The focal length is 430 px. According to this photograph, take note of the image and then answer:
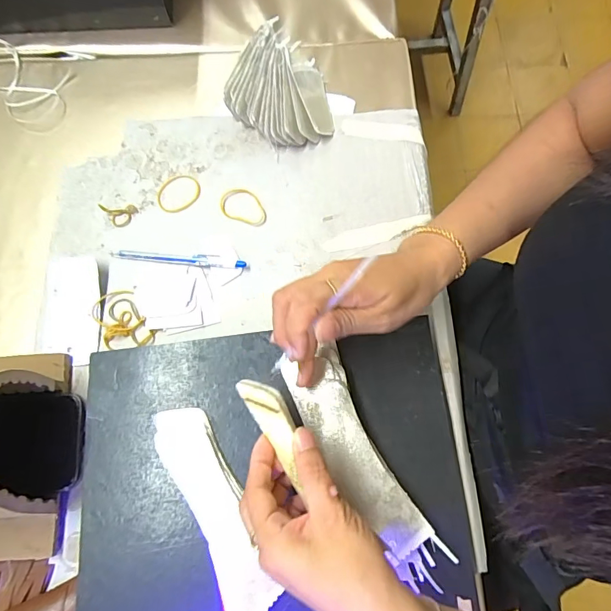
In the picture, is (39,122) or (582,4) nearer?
(39,122)

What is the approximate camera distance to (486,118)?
4.446 ft

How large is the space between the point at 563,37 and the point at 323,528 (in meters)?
1.791

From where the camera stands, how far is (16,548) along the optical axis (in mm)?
344

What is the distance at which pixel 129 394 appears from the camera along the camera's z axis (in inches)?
14.50

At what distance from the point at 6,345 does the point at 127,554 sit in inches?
8.80

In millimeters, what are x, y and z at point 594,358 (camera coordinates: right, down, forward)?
(139, 25, 205)

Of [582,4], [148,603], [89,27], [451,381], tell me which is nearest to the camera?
[148,603]

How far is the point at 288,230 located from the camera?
434 mm

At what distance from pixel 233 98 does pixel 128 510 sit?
40.6 centimetres

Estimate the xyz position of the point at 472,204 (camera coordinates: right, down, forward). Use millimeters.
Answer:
(134, -81, 344)

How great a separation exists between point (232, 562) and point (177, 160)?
0.386 metres

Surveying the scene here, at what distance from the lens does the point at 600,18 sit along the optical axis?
1.444 m

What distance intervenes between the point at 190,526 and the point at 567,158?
0.412m

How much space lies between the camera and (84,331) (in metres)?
0.405

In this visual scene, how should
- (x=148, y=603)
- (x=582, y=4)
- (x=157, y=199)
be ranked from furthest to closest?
1. (x=582, y=4)
2. (x=157, y=199)
3. (x=148, y=603)

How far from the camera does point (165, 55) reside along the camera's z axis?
515 millimetres

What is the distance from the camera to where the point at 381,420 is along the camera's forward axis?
0.362 meters

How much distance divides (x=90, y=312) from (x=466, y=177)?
1.130 metres

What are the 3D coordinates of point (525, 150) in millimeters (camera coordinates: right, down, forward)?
(178, -125, 347)

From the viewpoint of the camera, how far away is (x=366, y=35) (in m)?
0.513

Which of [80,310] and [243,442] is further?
[80,310]

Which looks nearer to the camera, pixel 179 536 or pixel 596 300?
pixel 596 300
